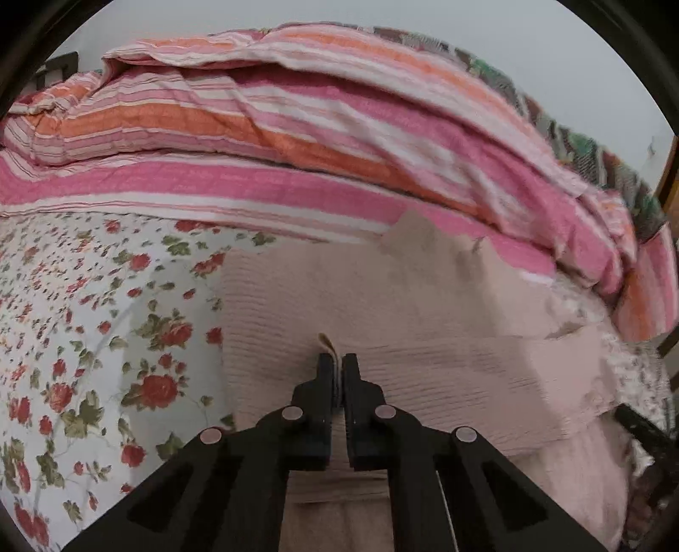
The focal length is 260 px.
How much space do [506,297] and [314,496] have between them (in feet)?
0.820

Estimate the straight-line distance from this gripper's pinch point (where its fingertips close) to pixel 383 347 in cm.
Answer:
3.6

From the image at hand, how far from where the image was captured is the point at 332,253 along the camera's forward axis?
20.9cm

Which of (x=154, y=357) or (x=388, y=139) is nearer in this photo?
(x=154, y=357)

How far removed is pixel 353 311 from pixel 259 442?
11.8cm

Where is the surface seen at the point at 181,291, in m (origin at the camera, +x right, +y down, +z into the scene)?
(-0.106, -0.003, 0.157)

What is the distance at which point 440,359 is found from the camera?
147mm

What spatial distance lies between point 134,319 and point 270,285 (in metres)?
0.095

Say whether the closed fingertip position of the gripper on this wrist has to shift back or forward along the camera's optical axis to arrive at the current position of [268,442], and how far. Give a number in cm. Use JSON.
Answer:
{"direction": "back", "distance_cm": 6.6}

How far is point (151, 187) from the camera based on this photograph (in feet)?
0.718

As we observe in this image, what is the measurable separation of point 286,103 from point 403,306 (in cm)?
23.2

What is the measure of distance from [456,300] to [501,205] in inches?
7.26

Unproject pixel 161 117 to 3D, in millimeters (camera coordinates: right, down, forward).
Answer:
(-206, -210, 202)

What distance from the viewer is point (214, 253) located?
0.626 feet

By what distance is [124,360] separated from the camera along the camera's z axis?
0.111 m

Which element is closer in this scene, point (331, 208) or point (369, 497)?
point (369, 497)

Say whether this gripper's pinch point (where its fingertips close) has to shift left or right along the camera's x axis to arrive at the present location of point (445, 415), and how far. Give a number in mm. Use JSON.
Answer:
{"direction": "right", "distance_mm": 60}

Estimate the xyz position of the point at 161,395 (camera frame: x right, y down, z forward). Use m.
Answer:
(-0.091, 0.052, 0.108)

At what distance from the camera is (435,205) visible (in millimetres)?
305

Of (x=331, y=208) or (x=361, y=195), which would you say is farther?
(x=361, y=195)

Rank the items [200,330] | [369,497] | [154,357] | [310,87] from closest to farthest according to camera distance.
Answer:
[369,497], [154,357], [200,330], [310,87]

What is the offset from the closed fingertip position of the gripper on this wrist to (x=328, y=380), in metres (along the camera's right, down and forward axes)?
(-0.003, -0.002, -0.033)

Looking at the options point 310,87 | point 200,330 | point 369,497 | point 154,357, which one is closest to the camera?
point 369,497

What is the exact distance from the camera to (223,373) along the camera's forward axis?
12.8 cm

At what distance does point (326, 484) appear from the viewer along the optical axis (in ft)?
0.293

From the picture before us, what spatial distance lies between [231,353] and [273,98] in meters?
0.251

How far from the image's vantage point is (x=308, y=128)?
23.1 centimetres
